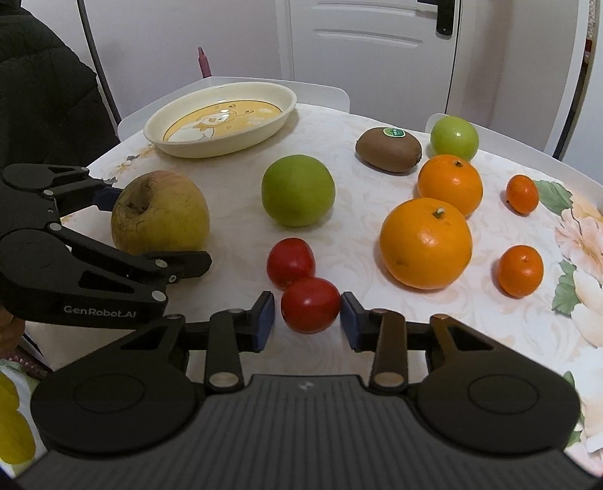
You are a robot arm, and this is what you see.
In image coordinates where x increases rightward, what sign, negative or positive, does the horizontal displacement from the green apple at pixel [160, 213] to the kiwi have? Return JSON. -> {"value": "positive"}
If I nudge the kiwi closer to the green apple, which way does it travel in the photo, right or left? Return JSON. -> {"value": "left"}
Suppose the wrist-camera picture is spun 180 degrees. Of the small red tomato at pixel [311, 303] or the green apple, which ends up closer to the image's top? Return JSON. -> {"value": "the small red tomato"}
